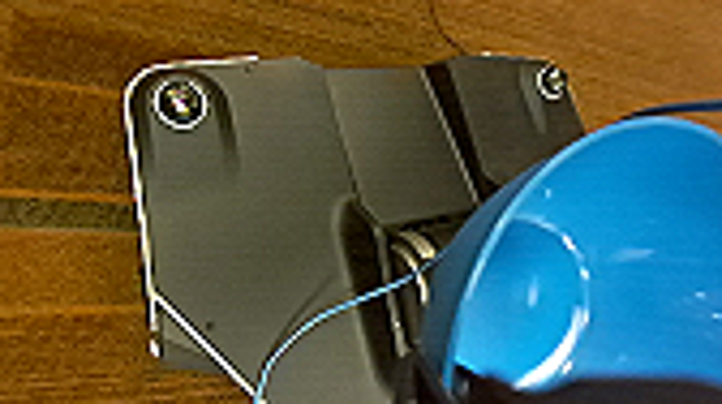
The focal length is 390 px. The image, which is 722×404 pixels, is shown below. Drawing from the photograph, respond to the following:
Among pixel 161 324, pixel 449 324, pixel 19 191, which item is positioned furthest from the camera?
pixel 19 191

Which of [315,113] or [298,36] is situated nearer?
[315,113]

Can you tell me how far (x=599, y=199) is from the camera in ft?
0.572

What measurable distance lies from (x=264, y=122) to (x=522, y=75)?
16.09 inches

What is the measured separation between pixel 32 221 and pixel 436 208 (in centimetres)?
57.5

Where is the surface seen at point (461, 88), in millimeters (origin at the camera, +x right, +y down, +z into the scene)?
(146, -165, 564)

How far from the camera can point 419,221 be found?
0.505 meters

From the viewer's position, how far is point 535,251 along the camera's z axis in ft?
0.627

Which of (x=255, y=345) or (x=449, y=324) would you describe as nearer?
(x=449, y=324)

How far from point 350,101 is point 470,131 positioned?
6.85 inches

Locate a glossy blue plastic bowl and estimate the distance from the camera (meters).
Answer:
(608, 268), 0.190 meters

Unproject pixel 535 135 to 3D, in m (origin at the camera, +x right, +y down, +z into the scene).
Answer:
(0.261, -0.100, 0.584)

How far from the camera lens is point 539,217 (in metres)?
0.186

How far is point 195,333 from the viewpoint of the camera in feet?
1.230

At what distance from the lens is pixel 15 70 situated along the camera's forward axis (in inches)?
18.60

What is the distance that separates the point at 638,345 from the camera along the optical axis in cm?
17.9

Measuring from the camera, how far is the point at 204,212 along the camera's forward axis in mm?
408

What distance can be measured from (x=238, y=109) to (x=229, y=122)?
0.019 meters
